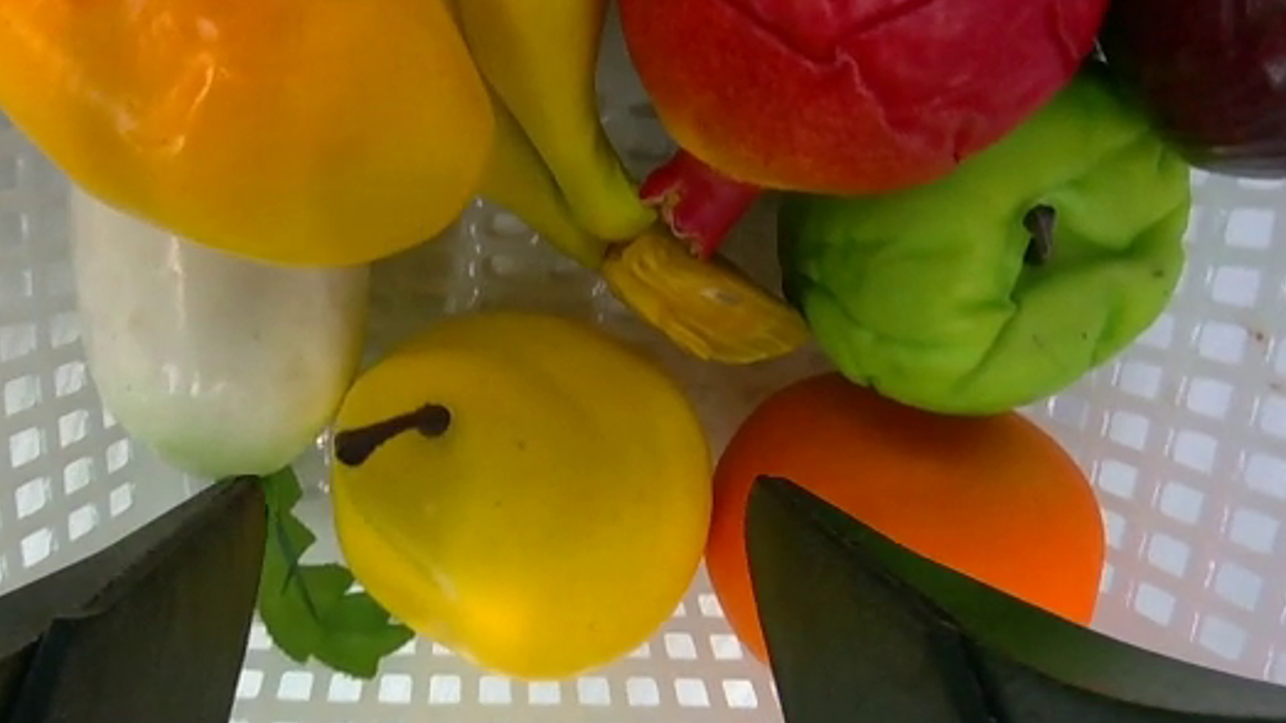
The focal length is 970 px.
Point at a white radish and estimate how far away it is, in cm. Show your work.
Location: (210, 355)
Opposite edges: (83, 317), (346, 390)
Size in pixels = √((346 - 83)² + (390 - 317)²) = 273 px
True size ≈ 4.9 cm
Depth = focal length × true size / size in pixels = 970 × 4.9 / 273 = 17.4 cm
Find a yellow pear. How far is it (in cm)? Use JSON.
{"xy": [515, 490], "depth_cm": 16.7}
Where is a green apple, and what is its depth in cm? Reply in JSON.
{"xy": [994, 256], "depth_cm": 15.3}
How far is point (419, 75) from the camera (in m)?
0.122
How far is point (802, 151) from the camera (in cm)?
12.9
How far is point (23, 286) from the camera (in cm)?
18.0
